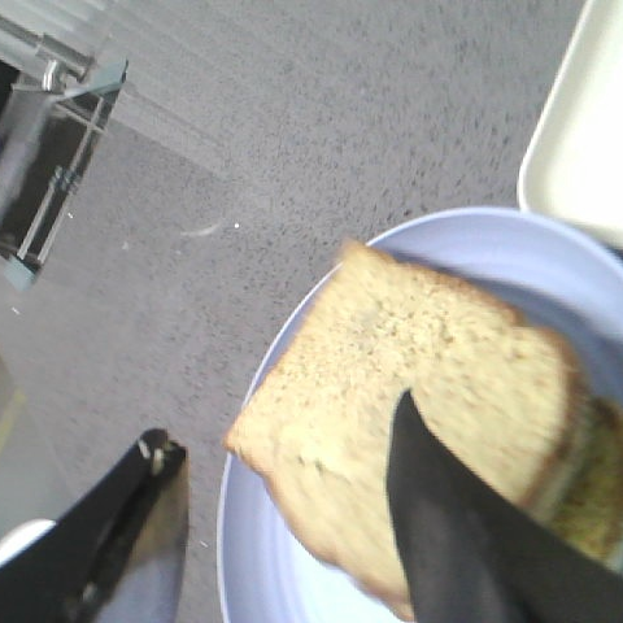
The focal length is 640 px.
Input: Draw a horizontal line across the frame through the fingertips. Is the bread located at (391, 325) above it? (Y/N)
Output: Y.
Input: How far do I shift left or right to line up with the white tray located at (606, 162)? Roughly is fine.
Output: Should be 5 in to the right.
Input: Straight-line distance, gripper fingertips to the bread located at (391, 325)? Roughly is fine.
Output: Estimated at 6 in.
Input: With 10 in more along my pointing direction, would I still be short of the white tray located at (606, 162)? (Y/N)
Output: N
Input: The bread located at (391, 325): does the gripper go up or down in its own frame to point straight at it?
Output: The gripper should go down.
